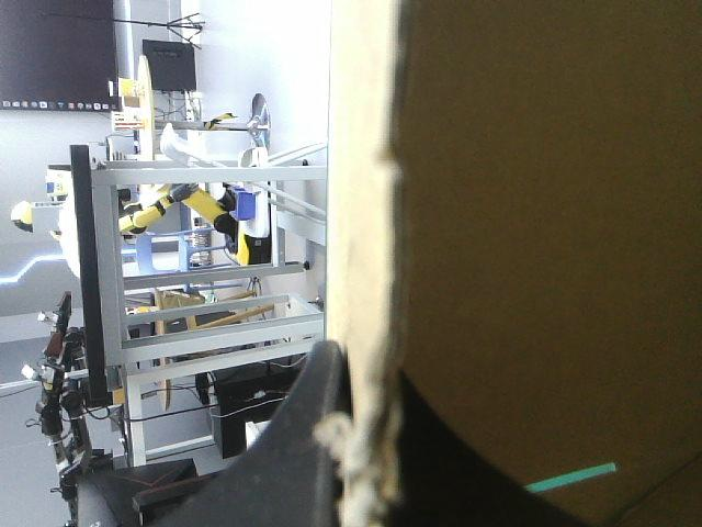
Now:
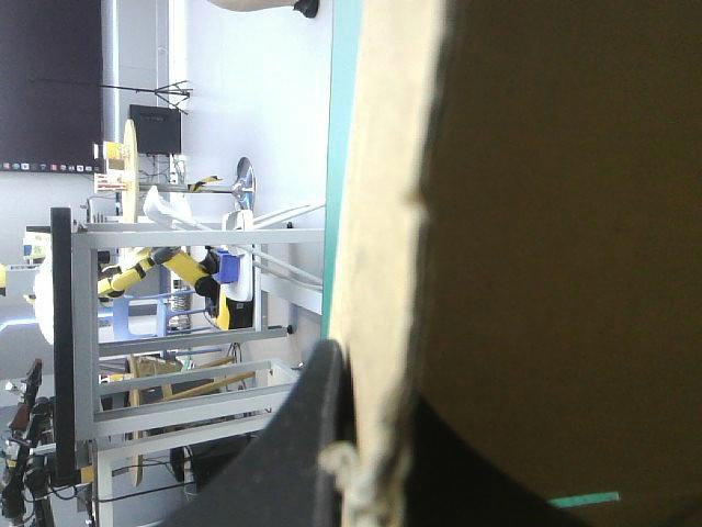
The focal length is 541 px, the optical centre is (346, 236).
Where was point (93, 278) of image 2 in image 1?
[115, 215]
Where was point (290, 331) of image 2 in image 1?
[306, 266]
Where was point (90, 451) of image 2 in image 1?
[120, 376]
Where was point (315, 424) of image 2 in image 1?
on the gripper
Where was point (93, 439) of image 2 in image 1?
[122, 365]
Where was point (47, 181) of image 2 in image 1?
[66, 120]
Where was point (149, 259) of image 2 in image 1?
[169, 197]
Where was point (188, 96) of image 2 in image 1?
[200, 29]
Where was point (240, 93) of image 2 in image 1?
[253, 26]
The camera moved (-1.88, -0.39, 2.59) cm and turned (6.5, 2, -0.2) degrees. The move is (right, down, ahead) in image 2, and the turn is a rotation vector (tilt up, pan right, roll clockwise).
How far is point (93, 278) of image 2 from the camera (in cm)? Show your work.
Match in image 1: (115, 215)
Lens distortion: small
With the camera's turn undone = (115, 215) rotated by (-6.5, -2, 0.2) degrees = (92, 276)
Parallax in y = 276 - 278 = -2 px, too small to triangulate
Estimated depth: about 164.4 cm
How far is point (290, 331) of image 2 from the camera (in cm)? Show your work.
Match in image 1: (306, 266)
Lens distortion: small
With the camera's turn undone = (306, 266) rotated by (-6.5, -2, 0.2) degrees = (286, 328)
Parallax in x = 286 - 290 = -4 px, too small to triangulate
Estimated depth: about 313.7 cm
